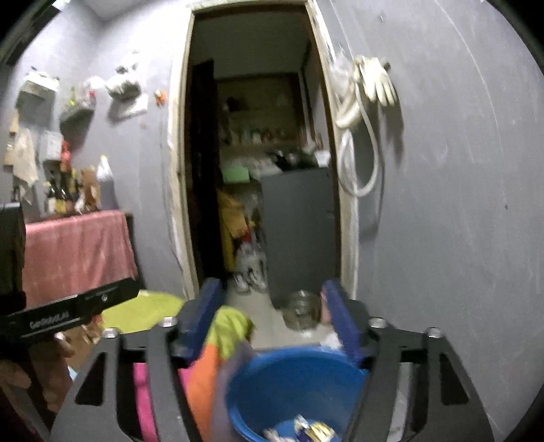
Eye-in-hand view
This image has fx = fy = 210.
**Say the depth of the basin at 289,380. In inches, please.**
15.1 in.

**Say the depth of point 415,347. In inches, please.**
2.4 in.

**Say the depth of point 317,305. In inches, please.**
42.2 in.

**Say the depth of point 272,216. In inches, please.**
46.1 in.

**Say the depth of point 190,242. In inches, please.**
34.4 in.

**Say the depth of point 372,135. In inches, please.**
24.8 in.

